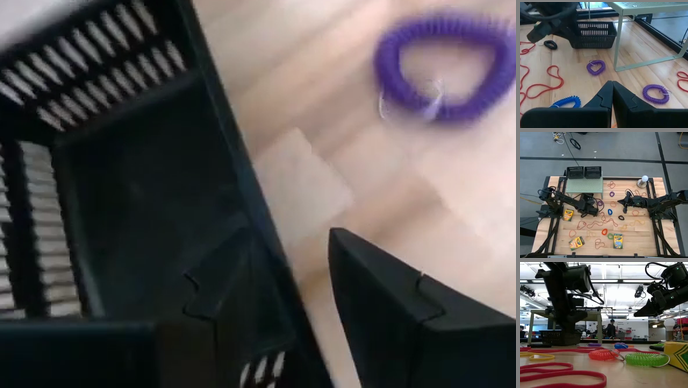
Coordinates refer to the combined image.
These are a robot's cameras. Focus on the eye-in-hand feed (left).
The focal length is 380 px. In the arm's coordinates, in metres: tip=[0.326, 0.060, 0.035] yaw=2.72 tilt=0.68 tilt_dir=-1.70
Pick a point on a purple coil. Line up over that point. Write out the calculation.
Purple coil: at (451, 64)
Where the gripper would land: (310, 262)
Gap right in the picture ≈ 0.062 m
Gap up in the picture ≈ 0.077 m
Picture right, in the arm's axes = (cos(yaw), sin(yaw)) = (cos(2.72), sin(2.72)) = (-0.912, 0.409)
Picture up, in the arm's axes = (-sin(yaw), cos(yaw)) = (-0.409, -0.912)
Move = gap right × picture right + gap up × picture up = 0.062 × (-0.912, 0.409) + 0.077 × (-0.409, -0.912) = (-0.088, -0.045) m
New position = tip + move = (0.326, 0.060) + (-0.088, -0.045) = (0.238, 0.015) m
Length of the move = √((-0.088)² + (-0.045)²) = 0.099 m
Lined up already (within 0.02 m)? 0.099 ≥ 0.02, so no
